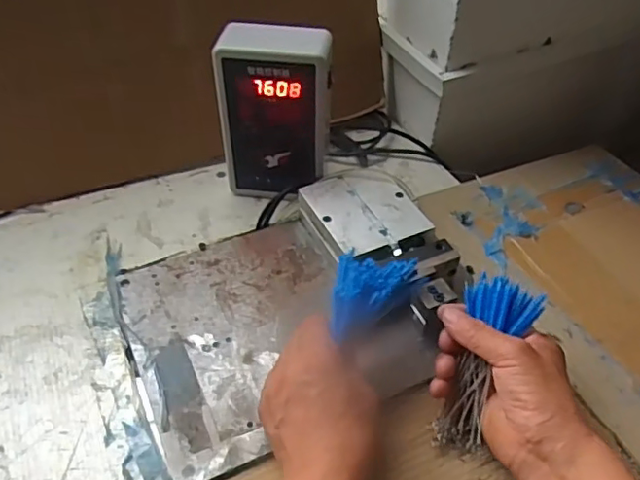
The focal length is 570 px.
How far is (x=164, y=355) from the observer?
1.593ft

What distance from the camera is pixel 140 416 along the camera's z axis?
17.87 inches

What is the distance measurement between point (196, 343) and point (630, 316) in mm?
404

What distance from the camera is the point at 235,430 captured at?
43.7 cm

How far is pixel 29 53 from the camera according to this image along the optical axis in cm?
60.9

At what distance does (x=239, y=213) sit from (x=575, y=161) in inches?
16.97

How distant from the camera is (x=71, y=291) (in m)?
0.550

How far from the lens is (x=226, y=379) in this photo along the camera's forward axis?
469 mm

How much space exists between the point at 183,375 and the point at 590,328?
37.2 centimetres

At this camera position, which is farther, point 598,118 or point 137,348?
point 598,118

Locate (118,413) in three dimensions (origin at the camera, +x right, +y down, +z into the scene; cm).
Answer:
(-16.3, 14.0, 45.8)

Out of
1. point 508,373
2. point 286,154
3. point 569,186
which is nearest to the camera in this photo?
point 508,373

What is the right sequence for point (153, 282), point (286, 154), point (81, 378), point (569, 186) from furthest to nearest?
point (569, 186) → point (286, 154) → point (153, 282) → point (81, 378)

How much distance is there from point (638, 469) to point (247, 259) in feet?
1.235

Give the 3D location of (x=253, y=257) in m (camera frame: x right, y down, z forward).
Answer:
(-0.067, 0.017, 0.573)

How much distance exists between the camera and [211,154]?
0.688 metres

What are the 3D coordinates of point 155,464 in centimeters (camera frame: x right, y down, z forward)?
(-12.4, 16.9, 42.6)

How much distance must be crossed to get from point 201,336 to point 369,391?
0.169 metres

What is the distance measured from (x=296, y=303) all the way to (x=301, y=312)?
1.1 cm

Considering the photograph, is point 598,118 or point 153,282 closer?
point 153,282

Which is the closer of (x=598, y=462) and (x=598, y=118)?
(x=598, y=462)

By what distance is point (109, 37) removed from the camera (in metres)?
0.621

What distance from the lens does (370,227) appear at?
21.57 inches
